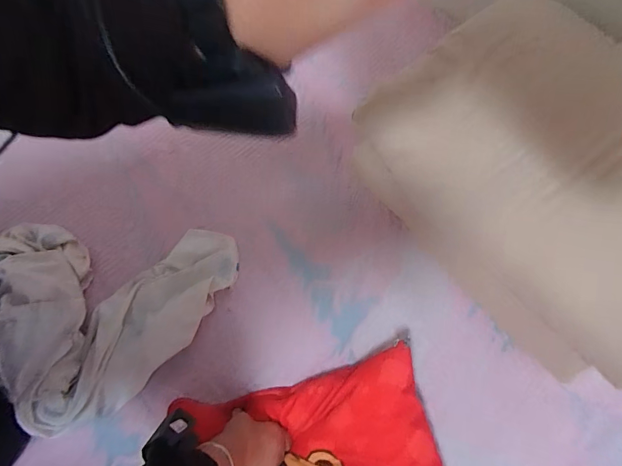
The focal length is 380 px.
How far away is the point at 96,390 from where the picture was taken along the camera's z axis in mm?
574

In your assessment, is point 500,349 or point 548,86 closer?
point 548,86

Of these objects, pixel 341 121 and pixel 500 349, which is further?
pixel 341 121

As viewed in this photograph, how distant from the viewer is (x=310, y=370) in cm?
60.5

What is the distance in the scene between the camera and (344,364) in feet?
1.977

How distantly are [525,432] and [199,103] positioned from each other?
2.094 ft

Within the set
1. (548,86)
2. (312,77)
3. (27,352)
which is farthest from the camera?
(312,77)

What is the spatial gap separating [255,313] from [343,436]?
0.236 metres

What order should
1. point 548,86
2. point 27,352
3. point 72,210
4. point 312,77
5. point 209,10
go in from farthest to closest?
1. point 312,77
2. point 72,210
3. point 27,352
4. point 548,86
5. point 209,10

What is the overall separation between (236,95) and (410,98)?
0.356 m

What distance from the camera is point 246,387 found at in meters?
0.609

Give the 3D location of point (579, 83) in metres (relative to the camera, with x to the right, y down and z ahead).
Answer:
(0.359, -0.200, 0.498)

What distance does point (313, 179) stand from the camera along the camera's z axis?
28.20 inches

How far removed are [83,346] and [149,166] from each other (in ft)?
1.111

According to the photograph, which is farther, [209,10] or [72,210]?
[72,210]

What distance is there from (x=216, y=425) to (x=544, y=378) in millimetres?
502

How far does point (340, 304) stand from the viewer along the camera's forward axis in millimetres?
643

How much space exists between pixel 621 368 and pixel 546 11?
50.6 cm

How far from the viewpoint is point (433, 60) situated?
0.540 m

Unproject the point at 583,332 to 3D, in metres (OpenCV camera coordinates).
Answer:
(0.325, 0.119, 0.444)

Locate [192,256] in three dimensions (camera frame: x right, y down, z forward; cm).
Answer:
(-20.4, 4.0, 66.5)

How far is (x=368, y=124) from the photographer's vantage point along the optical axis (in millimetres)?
535

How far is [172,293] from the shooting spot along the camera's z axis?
2.069ft
